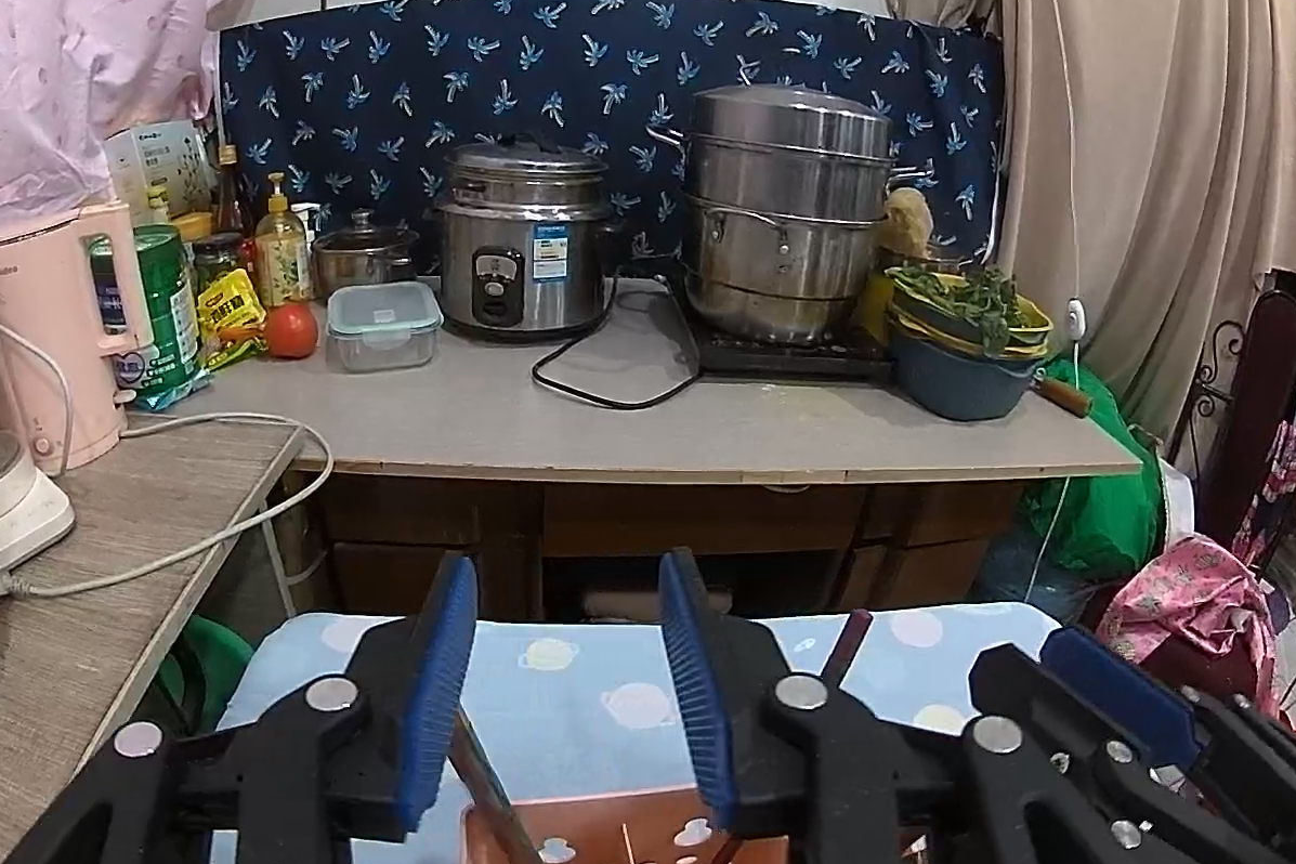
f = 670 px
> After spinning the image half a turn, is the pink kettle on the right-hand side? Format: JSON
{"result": "yes"}
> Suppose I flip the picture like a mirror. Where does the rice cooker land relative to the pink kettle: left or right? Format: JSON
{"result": "left"}
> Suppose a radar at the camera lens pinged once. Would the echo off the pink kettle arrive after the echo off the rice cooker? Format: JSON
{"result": "no"}
